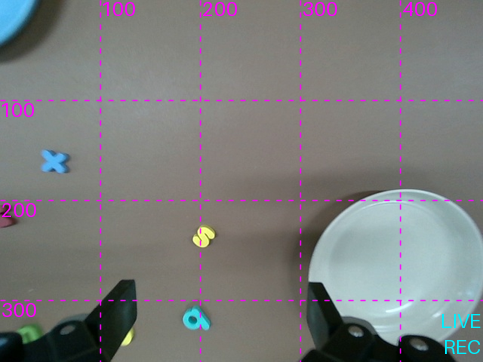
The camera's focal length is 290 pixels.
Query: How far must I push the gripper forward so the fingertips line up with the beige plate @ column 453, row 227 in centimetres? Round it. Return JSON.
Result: {"answer_cm": 16}
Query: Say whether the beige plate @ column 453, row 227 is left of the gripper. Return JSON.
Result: {"answer": false}
